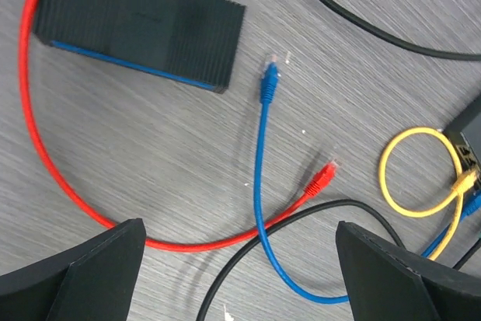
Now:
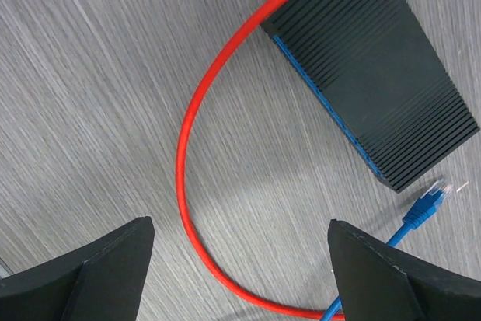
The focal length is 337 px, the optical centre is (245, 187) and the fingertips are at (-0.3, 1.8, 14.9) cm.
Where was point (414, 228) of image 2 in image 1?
[270, 102]
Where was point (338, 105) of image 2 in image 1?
[140, 60]
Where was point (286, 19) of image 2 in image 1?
[43, 22]
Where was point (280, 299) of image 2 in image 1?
[224, 234]
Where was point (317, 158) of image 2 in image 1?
[162, 108]
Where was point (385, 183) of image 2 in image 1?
[221, 90]
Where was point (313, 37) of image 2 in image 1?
[71, 20]
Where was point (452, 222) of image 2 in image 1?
[304, 86]
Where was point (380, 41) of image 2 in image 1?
out of view
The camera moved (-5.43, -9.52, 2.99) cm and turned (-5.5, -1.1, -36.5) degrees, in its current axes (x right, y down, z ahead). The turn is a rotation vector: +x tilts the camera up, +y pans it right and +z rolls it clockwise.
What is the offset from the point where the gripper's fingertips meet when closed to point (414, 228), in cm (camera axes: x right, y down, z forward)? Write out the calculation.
In image 1: (270, 102)
Lens distortion: small
Corrected for the turn = (270, 102) rotated by (5.5, 1.1, 36.5) degrees = (334, 103)
Disparity in y = 103 − 228 = -125 px
Pixels from centre = 103 − 187 = -84 px
Depth = (focal length × move down − pixels from centre × move ahead) ÷ disparity = (337 × (-9.52) − (-84) × 2.99) ÷ (-125) = (-3208.24 − (-251.16)) ÷ (-125) = -2957.08 ÷ (-125) = 23.7 cm
Right of the camera = (x − centre x) × depth ÷ focal length = (414 − 245) × 23.7 ÷ 337 = 11.9 cm
Down from the camera = (y − centre y) × depth ÷ focal length = (228 − 187) × 23.7 ÷ 337 = 2.9 cm
Offset = (right, down, depth) − fingertips = (11.9, 2.9, 23.7) − (-0.3, 1.8, 14.9) = (12.2, 1.1, 8.8) cm
Would the fingertips close on that exact spot? no
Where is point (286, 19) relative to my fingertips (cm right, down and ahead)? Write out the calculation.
In image 1: (43, 22)
Lens distortion: small
Corrected for the turn = (43, 22) rotated by (5.5, 1.1, 36.5) degrees = (193, -111)
Disparity in y = -111 − 19 = -130 px
Pixels from centre = -111 − 187 = -298 px
Depth = (focal length × move down − pixels from centre × move ahead) ÷ disparity = (337 × (-9.52) − (-298) × 2.99) ÷ (-130) = (-3208.24 − (-891.02)) ÷ (-130) = -2317.22 ÷ (-130) = 17.8 cm
Right of the camera = (x − centre x) × depth ÷ focal length = (286 − 245) × 17.8 ÷ 337 = 2.2 cm
Down from the camera = (y − centre y) × depth ÷ focal length = (19 − 187) × 17.8 ÷ 337 = -8.9 cm
Offset = (right, down, depth) − fingertips = (2.2, -8.9, 17.8) − (-0.3, 1.8, 14.9) = (2.5, -10.7, 2.9) cm
Would the fingertips close on that exact spot? no
